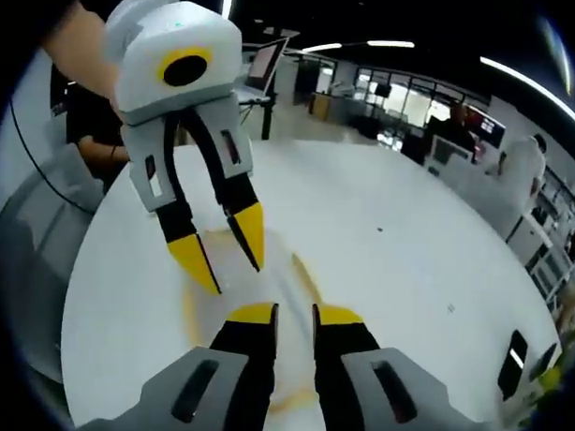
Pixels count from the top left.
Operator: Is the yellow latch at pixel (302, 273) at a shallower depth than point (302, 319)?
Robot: No.
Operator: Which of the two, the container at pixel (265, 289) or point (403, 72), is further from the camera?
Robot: Point (403, 72).
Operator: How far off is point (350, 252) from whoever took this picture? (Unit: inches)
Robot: 12.0 in.
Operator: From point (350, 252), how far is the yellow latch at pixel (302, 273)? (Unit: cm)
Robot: 9.3 cm.
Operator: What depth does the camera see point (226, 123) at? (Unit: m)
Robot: 0.121 m.
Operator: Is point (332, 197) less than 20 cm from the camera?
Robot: No.
